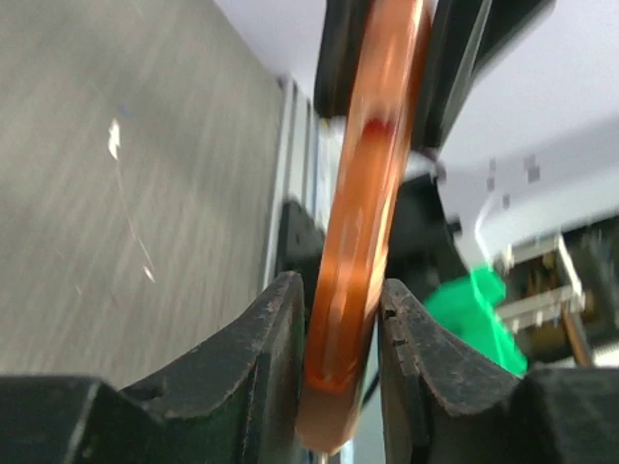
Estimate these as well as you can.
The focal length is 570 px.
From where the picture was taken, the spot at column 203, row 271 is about 15.5 inches away.
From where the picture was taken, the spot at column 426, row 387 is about 2.9 inches away.
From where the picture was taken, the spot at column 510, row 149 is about 29.2 inches away.
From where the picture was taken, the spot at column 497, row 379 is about 3.0 inches away.
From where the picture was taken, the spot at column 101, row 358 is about 11.5 inches away.
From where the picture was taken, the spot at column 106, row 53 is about 15.5 inches away.
